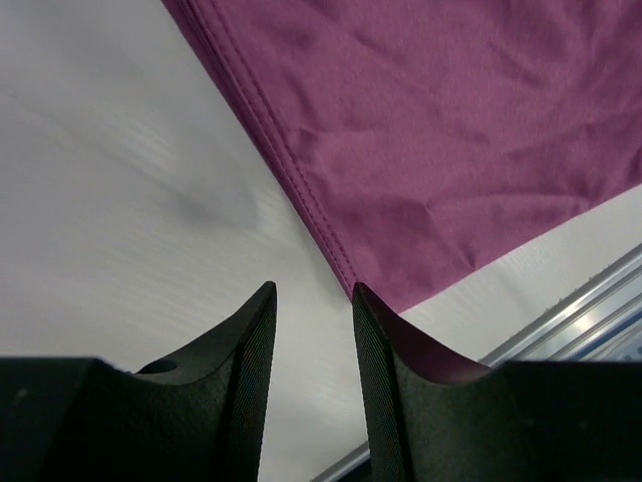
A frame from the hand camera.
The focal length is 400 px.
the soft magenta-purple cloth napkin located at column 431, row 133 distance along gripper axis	0.050 meters
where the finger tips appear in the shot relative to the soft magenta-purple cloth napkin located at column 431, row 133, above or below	below
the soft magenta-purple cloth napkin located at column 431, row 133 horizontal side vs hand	right
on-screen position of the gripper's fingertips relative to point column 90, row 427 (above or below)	above
